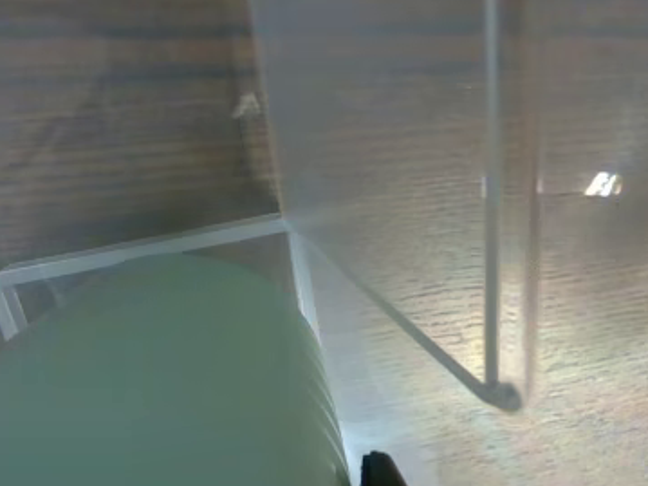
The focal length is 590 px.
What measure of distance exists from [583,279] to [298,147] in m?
0.10

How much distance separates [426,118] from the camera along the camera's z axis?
14.9cm

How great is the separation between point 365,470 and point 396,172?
0.09m

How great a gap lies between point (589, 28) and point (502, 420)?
0.12 meters

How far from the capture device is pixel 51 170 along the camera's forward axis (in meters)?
0.13

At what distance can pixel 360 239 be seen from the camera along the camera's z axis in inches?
6.16

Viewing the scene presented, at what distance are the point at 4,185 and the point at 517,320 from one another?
142 mm

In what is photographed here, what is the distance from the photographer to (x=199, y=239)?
0.481 feet

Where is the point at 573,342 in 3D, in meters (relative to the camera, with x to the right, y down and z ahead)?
(0.081, 0.032, 0.185)

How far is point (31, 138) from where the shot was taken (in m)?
0.13

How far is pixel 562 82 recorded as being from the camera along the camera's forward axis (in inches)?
6.05

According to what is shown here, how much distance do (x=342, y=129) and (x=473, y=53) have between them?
0.04 m

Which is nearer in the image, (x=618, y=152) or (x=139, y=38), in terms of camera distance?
(x=139, y=38)

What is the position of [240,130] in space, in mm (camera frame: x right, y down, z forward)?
(-19, -26, 141)

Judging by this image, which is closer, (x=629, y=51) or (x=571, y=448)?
(x=629, y=51)

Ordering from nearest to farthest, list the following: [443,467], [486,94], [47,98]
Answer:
[47,98] < [486,94] < [443,467]

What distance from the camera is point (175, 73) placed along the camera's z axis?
0.438 ft

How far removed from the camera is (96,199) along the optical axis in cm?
13.8

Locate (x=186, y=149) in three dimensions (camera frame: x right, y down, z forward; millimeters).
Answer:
(-32, -22, 139)

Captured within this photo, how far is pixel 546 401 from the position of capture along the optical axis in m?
0.19

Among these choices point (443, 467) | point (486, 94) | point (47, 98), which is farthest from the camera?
point (443, 467)

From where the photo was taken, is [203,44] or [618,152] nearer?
[203,44]
